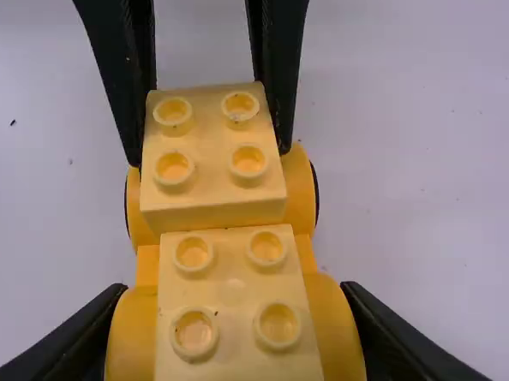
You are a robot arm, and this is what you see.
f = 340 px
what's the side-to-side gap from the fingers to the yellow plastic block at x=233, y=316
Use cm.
0.1 centimetres to the left

